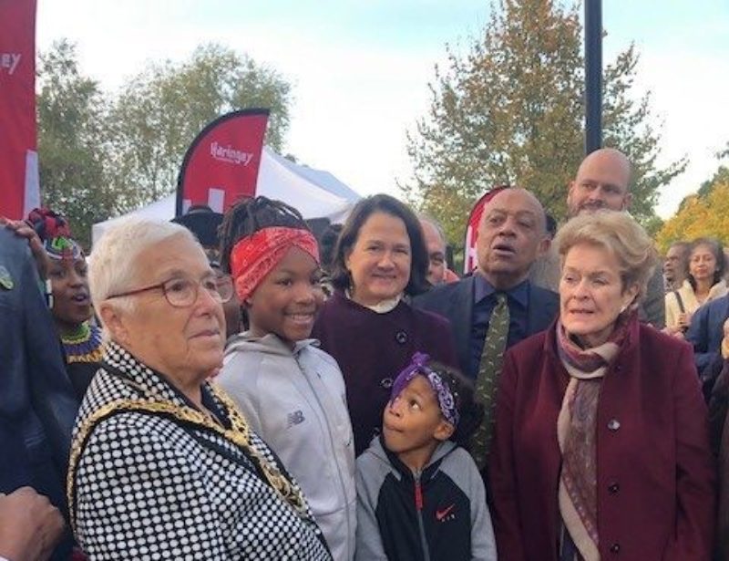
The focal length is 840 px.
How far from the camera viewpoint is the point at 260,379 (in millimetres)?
2645

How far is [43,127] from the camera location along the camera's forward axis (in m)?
34.5

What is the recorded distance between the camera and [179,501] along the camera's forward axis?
6.04 ft

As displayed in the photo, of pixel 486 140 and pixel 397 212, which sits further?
pixel 486 140

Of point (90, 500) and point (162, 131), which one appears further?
point (162, 131)

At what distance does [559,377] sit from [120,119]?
38.7 meters

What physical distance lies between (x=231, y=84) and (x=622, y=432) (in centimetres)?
4169

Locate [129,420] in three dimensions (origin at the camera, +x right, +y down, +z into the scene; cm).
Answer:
(-52, 31, 188)

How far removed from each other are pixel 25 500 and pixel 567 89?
1708 cm

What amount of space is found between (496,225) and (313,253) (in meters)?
1.02

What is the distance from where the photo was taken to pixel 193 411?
2059 millimetres

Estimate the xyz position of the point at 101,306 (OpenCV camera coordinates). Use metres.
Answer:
(-0.65, 0.07, 2.08)

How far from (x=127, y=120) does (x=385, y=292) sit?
38.4 m

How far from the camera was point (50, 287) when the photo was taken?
3.39 meters

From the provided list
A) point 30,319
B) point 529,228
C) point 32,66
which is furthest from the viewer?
point 32,66

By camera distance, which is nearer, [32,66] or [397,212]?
[397,212]

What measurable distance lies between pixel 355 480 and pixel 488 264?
1.07 m

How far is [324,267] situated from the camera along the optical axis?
4.22m

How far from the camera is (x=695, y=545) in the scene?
9.20 ft

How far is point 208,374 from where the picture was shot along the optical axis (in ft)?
7.17

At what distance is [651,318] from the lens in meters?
4.08

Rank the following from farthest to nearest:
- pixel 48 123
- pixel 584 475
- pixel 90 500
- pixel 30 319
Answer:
1. pixel 48 123
2. pixel 584 475
3. pixel 30 319
4. pixel 90 500

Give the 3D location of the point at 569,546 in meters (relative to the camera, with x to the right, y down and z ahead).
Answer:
(0.72, 0.93, 2.96)
